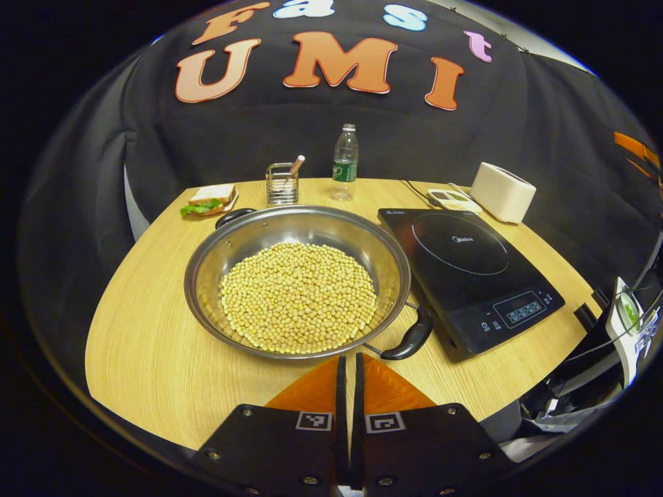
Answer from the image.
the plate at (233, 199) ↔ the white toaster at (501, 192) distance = 78.3 centimeters
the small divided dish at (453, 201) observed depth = 61.0 centimeters
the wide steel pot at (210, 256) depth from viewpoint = 27.1 centimeters
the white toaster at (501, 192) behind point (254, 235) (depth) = 18.3 centimeters
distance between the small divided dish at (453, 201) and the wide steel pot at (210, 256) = 67.3 centimeters
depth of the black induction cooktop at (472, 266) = 30.2 centimeters
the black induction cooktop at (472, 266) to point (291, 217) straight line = 30.7 centimeters
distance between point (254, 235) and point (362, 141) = 62.9 centimeters
